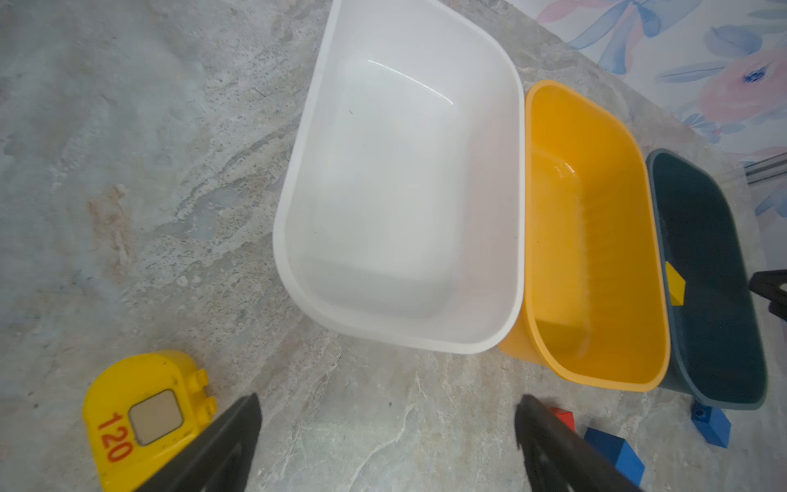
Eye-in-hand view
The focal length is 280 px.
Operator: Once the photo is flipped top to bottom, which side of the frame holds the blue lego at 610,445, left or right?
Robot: right
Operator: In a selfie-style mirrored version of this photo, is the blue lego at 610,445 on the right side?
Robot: no
